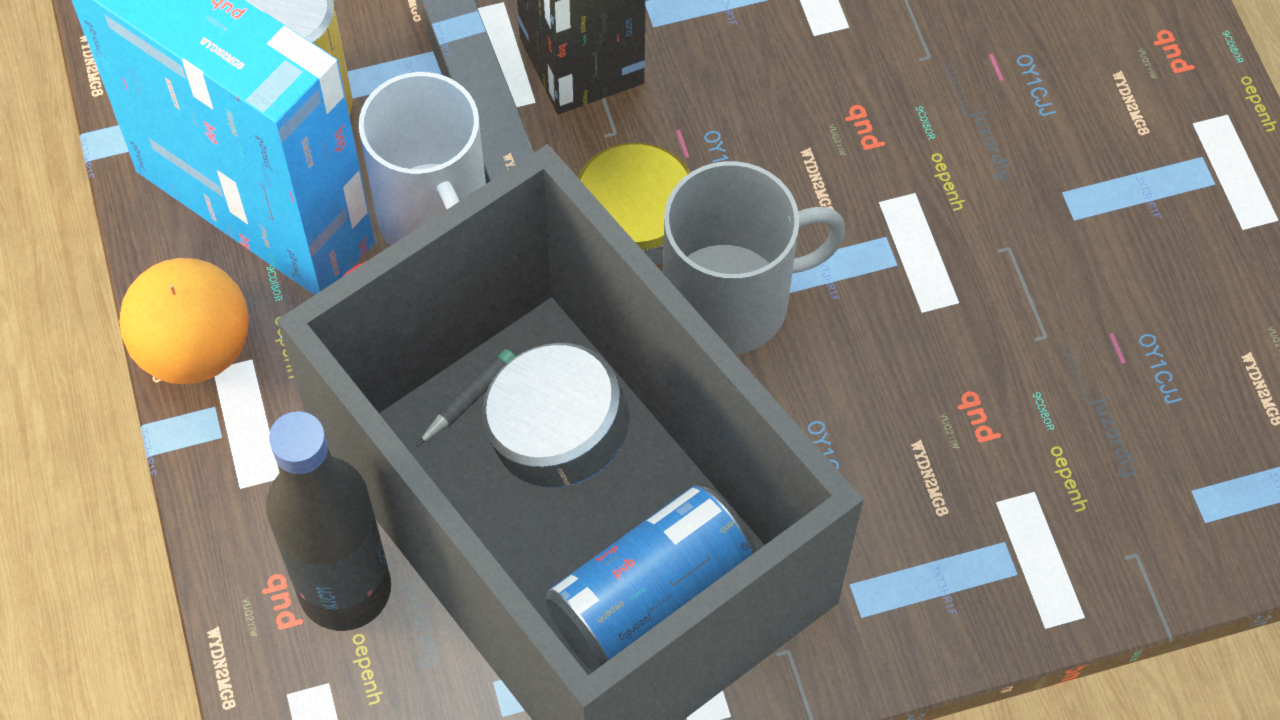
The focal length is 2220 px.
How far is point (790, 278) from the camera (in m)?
1.459
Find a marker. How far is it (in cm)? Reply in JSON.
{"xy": [467, 396], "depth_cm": 146.5}
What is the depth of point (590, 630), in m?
1.337
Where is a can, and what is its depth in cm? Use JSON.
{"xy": [648, 575], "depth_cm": 135.2}
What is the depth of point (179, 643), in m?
2.369
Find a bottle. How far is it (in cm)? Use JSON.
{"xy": [325, 528], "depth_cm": 127.2}
